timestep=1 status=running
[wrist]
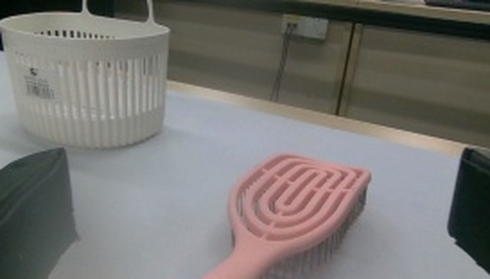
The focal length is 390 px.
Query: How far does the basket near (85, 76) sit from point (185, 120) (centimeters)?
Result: 13.6 cm
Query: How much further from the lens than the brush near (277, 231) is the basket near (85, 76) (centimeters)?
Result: 9.4 cm
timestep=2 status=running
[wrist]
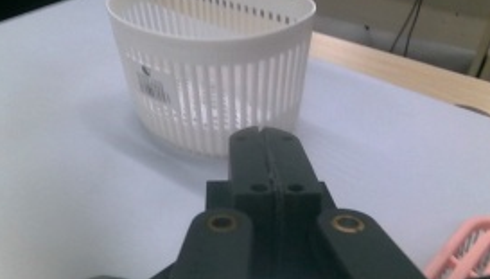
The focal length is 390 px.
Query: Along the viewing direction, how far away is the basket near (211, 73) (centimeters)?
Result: 24.4 cm
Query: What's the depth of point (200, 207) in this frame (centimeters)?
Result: 26.1 cm
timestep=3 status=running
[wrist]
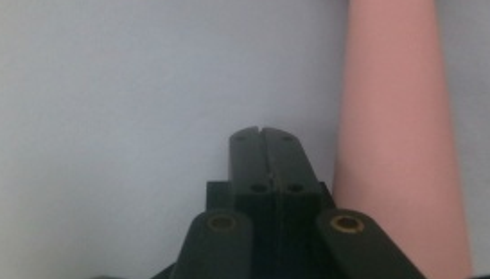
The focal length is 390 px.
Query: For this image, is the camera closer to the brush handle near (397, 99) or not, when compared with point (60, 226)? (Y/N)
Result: Y
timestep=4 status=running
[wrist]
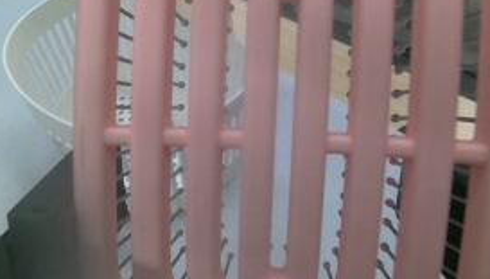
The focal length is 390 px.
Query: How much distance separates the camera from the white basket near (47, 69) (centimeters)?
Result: 27.5 cm
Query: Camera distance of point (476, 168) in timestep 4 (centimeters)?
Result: 6.6 cm
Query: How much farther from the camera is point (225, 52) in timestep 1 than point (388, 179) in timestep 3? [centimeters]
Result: 155.7 cm
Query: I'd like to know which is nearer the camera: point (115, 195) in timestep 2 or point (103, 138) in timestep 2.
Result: Point (115, 195) in timestep 2
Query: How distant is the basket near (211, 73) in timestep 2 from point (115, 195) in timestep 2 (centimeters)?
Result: 10.9 cm
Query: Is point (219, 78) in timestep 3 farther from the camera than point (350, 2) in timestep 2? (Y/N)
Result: N
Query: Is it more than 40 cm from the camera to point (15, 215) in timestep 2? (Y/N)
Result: N
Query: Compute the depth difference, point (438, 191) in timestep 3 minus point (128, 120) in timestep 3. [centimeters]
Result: -4.4 cm
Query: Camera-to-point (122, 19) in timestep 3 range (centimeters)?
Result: 13.0 cm
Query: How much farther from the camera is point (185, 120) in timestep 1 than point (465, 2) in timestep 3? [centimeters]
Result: 30.8 cm
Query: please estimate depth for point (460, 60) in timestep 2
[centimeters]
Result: 137.9 cm
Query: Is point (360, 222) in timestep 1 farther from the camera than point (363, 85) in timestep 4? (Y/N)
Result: Y
